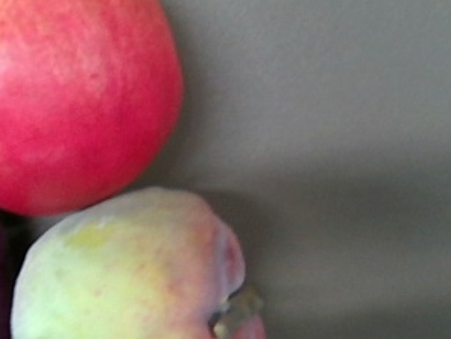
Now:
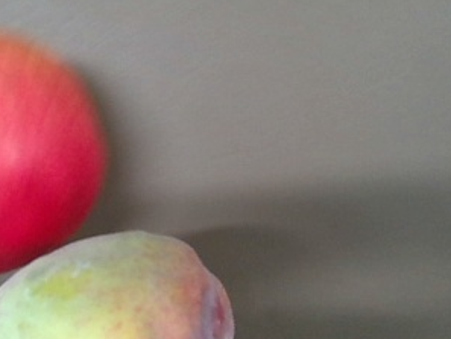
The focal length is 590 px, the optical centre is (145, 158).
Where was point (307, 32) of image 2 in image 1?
out of view
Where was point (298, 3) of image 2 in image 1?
out of view
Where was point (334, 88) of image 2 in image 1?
out of view
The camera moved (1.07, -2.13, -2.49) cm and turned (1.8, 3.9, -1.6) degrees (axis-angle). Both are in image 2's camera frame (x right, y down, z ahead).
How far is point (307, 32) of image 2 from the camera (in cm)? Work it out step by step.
In image 1: out of view, so can't triangulate
Depth by eye: about 22.2 cm
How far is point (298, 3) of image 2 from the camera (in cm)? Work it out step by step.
In image 1: out of view, so can't triangulate
Depth by eye: about 22.2 cm
